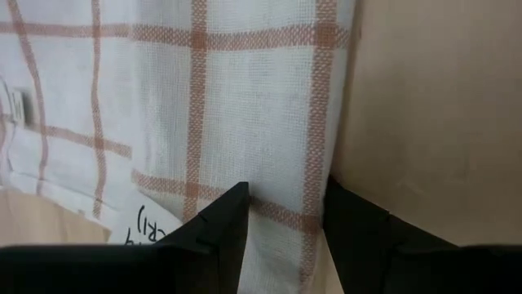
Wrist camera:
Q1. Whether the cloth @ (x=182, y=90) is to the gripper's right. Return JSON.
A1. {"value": false}

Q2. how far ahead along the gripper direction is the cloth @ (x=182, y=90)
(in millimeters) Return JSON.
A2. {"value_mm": 23}

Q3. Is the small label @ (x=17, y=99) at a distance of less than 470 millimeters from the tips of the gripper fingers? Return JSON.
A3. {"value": true}

